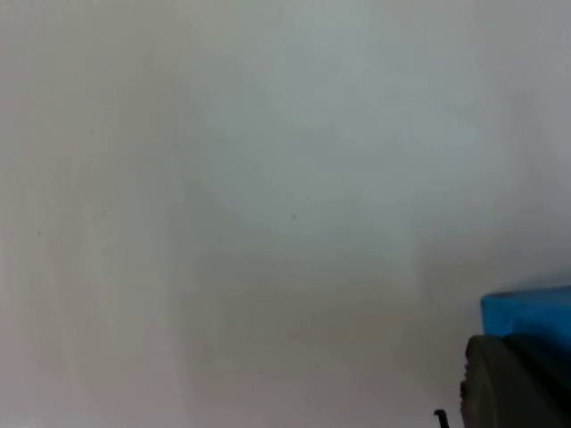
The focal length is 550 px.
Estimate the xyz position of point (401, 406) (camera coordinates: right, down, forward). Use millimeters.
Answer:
(29, 46, 140)

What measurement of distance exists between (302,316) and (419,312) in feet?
0.102

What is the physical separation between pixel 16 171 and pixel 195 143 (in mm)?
42

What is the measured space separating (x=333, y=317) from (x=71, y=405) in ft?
0.212

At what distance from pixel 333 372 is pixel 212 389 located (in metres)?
0.030

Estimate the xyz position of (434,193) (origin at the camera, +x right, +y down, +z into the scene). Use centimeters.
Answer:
(3.9, -0.8, 14.7)

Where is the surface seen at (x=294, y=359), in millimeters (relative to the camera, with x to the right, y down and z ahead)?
(1, 34, 137)

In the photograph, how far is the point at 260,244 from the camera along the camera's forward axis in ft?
0.452

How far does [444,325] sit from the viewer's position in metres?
0.144

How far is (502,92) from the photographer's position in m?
0.150

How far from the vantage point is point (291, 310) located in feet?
0.451

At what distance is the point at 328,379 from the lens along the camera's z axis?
13.8 centimetres

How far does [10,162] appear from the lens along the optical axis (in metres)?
0.129

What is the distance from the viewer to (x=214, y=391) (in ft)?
0.434

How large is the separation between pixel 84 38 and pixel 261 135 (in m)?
0.049

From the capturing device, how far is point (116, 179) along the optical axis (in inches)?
5.24

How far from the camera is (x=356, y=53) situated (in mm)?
147

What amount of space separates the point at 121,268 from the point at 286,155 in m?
0.050
